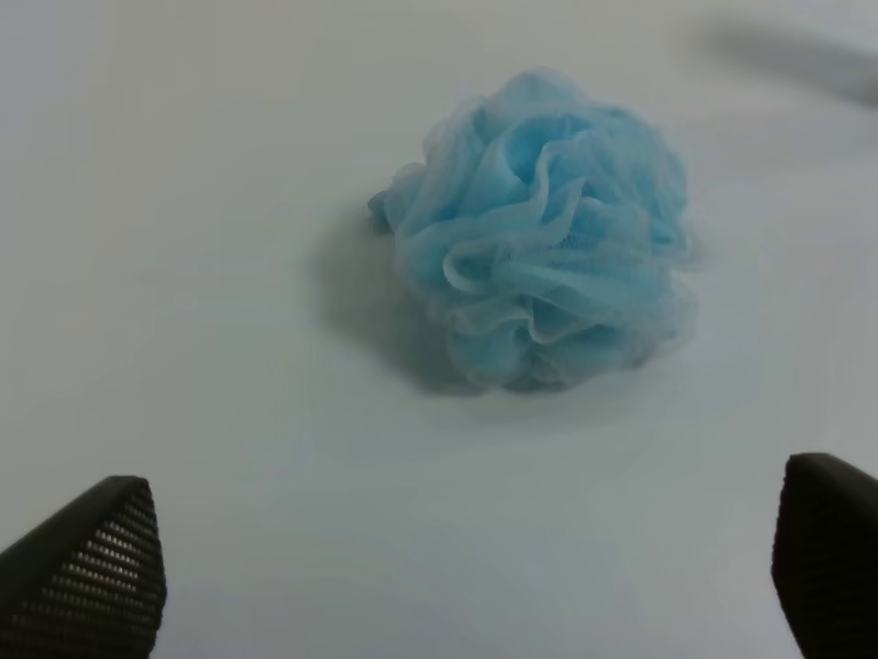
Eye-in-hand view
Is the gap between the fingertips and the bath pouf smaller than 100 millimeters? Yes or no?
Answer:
no
